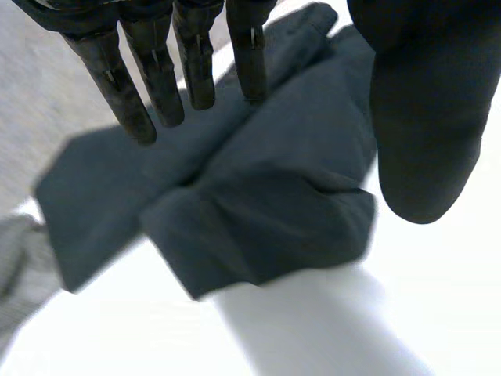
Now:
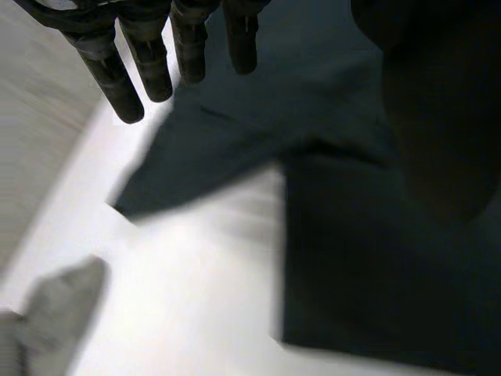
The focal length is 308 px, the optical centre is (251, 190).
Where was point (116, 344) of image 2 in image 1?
[116, 298]
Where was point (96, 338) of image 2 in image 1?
[101, 284]
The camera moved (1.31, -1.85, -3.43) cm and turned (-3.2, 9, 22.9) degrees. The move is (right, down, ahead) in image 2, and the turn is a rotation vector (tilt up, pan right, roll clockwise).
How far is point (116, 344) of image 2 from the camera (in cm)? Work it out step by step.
Same point in image 1: (116, 298)
Lens distortion: small
Without the rotation = (116, 298) rotated by (3.2, -9, -22.9) degrees = (113, 342)
Shift in x = 113 − 116 = -3 px, too small to triangulate
Estimated depth ≈ 30.8 cm
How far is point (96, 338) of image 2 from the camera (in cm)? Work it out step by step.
Same point in image 1: (101, 284)
Lens distortion: small
Without the rotation = (101, 284) rotated by (3.2, -9, -22.9) degrees = (91, 336)
Shift in x = 91 − 96 = -5 px, too small to triangulate
Estimated depth ≈ 33.0 cm
